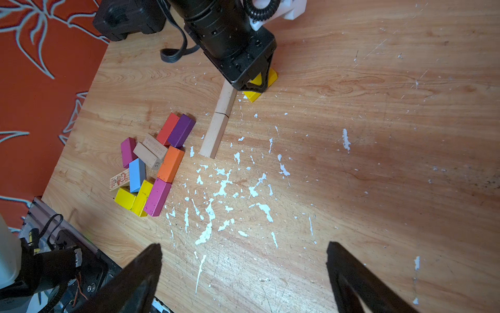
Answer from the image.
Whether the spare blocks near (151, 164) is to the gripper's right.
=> Nope
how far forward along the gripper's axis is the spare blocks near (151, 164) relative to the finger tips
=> 23.5 centimetres
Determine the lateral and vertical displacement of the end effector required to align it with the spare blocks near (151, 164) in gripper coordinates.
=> Left: 18.6 centimetres, then down: 8.7 centimetres
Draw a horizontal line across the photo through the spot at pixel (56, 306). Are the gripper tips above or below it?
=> Above
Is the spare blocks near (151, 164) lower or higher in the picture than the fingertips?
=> Higher
